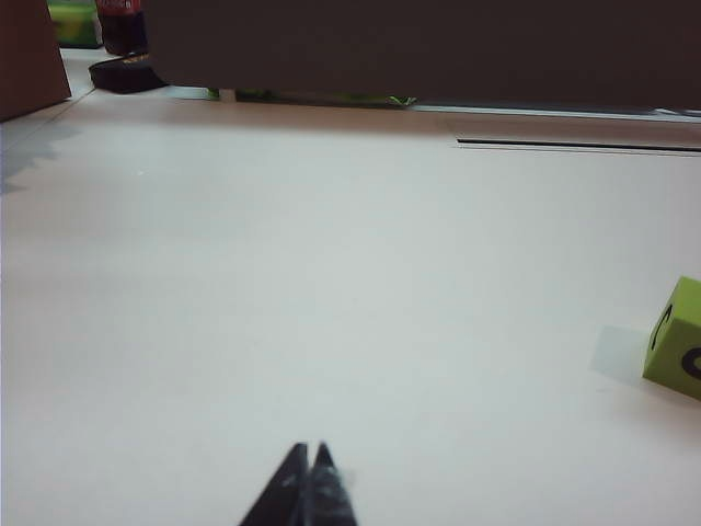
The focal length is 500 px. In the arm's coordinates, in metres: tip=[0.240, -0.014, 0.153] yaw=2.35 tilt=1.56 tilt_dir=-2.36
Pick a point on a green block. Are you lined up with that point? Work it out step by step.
Green block: pixel (679, 338)
Where the gripper would land if it went straight down: below the image
Error right in the image ≈ 0.195 m
Error up in the image ≈ 0.169 m
Image right, in the arm's axes = (cos(yaw), sin(yaw)) = (cos(2.35), sin(2.35)) = (-0.703, 0.711)
Image up, in the arm's axes = (-sin(yaw), cos(yaw)) = (-0.711, -0.703)
Move = error right × image right + error up × image up = 0.195 × (-0.703, 0.711) + 0.169 × (-0.711, -0.703) = (-0.257, 0.020) m
Goal = tip + move = (0.240, -0.014) + (-0.257, 0.020) = (-0.017, 0.006) m
Distance to move = √((-0.257)² + 0.020²) = 0.258 m
Lined up (within 0.02 m)? 0.258 ≥ 0.02, so no
